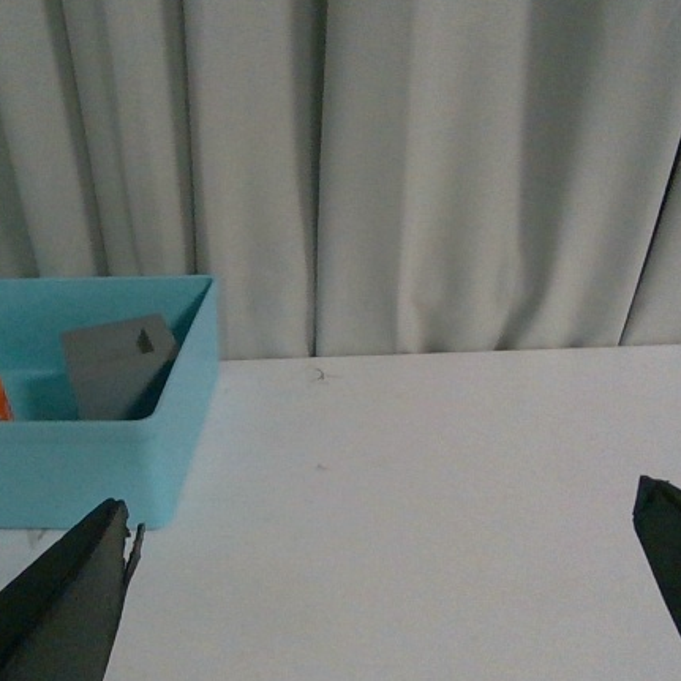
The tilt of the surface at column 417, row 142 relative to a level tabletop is 87°.
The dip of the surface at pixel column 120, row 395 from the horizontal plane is 83°.
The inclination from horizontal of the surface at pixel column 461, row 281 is 83°.
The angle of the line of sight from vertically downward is 61°.
